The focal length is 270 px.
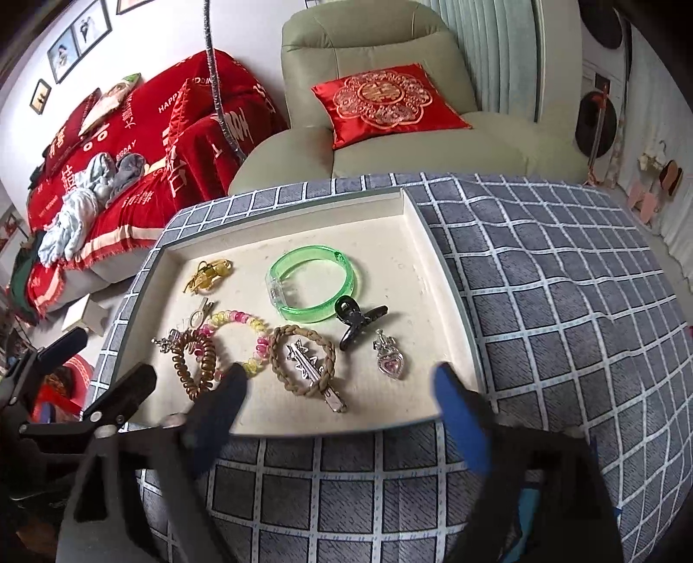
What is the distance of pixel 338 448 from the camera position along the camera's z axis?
14.8 centimetres

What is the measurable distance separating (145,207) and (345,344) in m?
0.992

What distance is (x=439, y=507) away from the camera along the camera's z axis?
11.3 cm

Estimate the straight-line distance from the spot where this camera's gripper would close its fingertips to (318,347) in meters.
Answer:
0.065

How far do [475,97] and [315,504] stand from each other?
4.439 ft

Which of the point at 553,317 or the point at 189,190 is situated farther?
the point at 189,190

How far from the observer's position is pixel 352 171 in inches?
21.44

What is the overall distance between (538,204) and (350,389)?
0.309 meters

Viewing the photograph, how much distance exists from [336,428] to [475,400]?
104mm

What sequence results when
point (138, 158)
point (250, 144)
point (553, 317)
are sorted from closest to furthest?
point (553, 317) < point (250, 144) < point (138, 158)

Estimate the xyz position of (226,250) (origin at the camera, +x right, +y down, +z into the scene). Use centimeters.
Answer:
(-13.0, -5.1, 28.4)

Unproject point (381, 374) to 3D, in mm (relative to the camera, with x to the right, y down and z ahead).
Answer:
(28, 53, 172)

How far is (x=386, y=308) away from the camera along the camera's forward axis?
0.606 feet

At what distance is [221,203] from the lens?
36.3cm

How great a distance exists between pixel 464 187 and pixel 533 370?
0.734 ft

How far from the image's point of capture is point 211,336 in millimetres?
213

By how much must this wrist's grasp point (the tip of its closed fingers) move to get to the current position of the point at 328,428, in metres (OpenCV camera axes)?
(-0.008, 0.049, 0.027)

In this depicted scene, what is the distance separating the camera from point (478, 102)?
810 mm

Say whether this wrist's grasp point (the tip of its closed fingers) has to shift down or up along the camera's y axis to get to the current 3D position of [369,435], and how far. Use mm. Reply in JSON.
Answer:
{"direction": "down", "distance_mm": 51}

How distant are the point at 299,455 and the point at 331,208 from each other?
0.724 feet

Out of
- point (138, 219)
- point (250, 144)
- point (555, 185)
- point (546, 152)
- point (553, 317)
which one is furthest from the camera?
point (250, 144)

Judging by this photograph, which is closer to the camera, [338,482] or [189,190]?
[338,482]

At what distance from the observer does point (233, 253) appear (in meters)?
0.278

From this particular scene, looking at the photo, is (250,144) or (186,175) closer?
(186,175)

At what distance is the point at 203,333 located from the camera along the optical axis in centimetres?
20.1

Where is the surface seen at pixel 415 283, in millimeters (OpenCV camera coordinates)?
(62, -10, 212)

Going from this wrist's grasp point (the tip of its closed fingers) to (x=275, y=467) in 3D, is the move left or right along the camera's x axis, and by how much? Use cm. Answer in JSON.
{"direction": "left", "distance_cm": 4.3}
